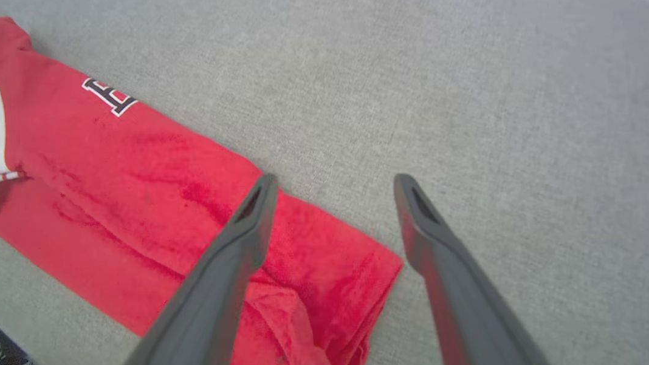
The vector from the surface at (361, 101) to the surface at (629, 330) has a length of 22 centimeters.
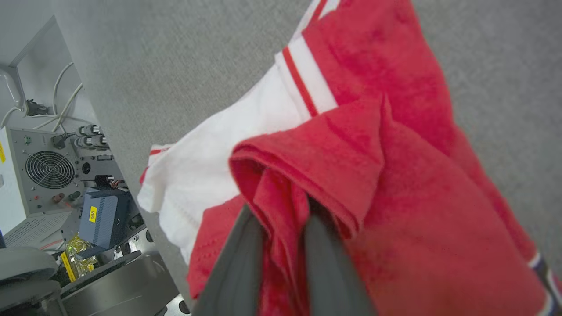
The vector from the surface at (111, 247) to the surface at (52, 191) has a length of 37 centimeters.
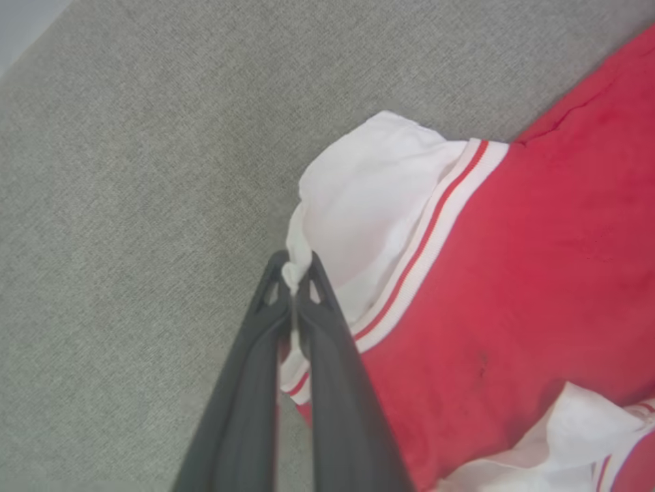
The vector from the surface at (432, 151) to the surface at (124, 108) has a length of 16 centimeters.
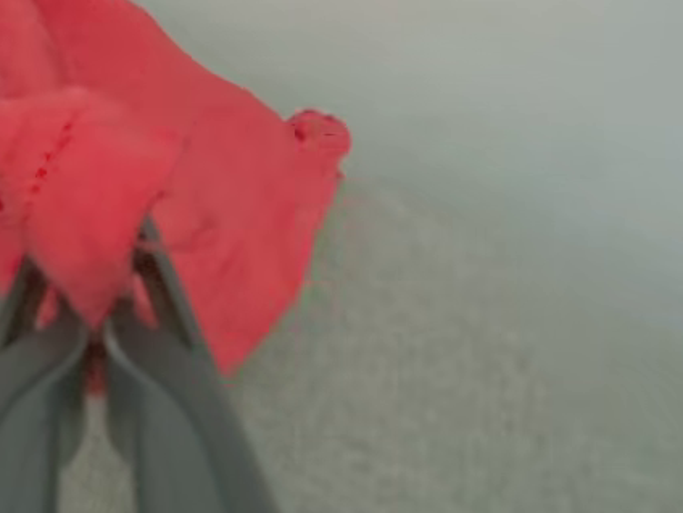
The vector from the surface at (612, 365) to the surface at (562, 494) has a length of 6 centimeters.
